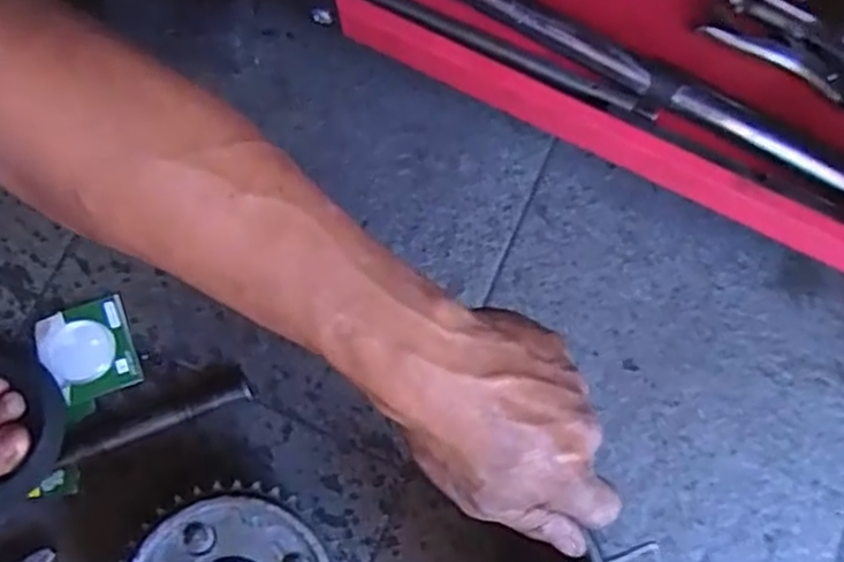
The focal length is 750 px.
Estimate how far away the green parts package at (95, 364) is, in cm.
54.5
